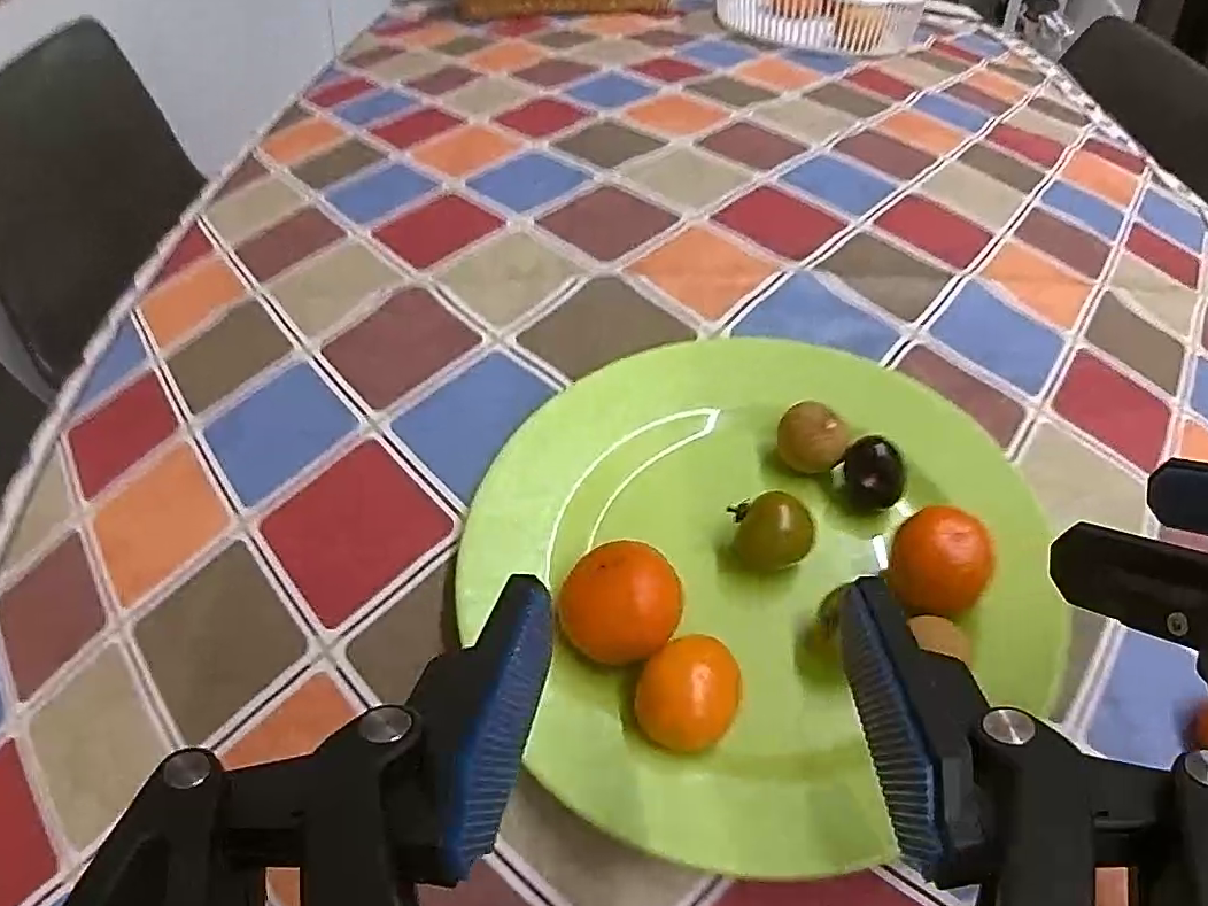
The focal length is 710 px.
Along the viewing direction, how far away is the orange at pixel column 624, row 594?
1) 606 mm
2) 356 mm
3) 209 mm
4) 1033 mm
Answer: 3)
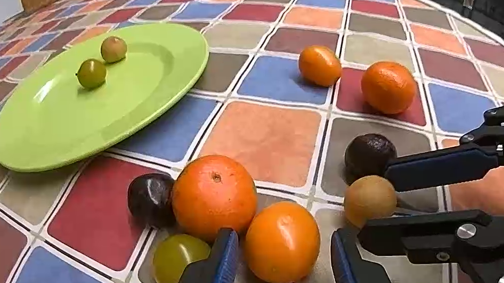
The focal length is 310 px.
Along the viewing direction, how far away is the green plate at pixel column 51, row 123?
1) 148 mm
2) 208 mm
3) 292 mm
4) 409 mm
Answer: 2)
